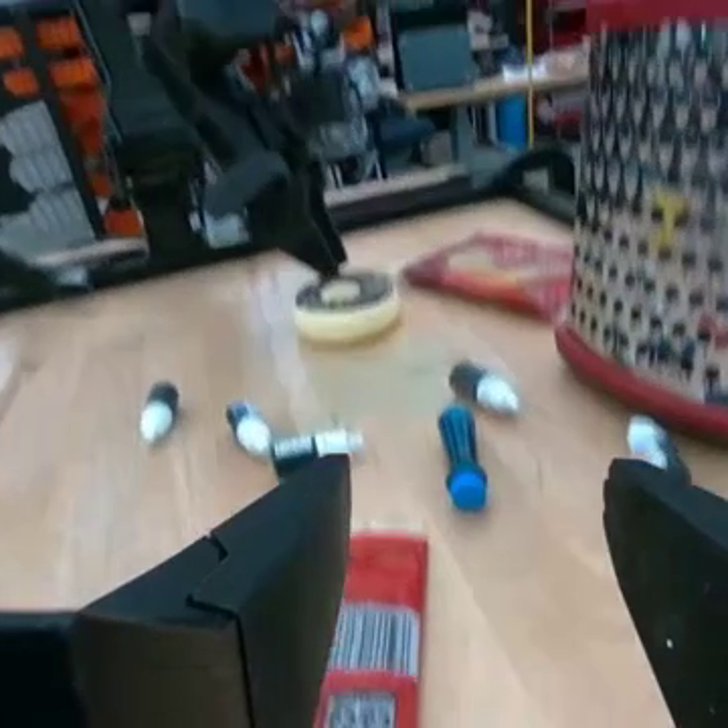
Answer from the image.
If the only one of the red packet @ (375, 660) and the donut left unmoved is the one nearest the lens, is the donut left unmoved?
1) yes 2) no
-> 2)
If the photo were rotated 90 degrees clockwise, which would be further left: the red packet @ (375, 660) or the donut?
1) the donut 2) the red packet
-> 2)
